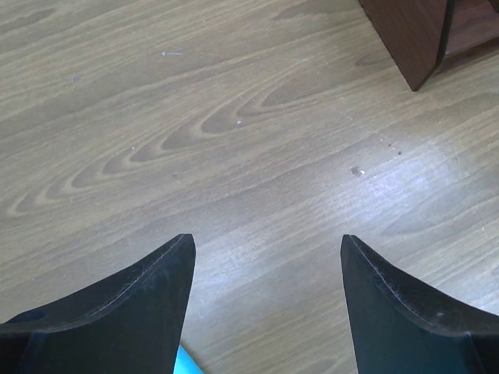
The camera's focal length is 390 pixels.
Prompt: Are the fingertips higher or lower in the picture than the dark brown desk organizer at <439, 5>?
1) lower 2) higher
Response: 1) lower

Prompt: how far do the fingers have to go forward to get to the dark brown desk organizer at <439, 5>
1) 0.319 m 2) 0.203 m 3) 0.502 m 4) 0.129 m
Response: 2) 0.203 m

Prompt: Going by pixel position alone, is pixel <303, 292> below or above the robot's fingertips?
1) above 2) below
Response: 2) below

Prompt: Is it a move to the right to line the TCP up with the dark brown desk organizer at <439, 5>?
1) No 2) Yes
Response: 2) Yes

